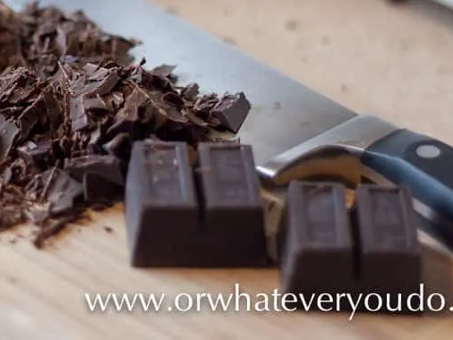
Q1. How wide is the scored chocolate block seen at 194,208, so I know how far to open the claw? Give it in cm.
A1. 3.6

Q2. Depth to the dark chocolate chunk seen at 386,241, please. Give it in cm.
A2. 44.8

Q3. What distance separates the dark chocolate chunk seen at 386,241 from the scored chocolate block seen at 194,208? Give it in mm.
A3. 47

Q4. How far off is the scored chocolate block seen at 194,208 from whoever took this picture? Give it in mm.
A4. 454

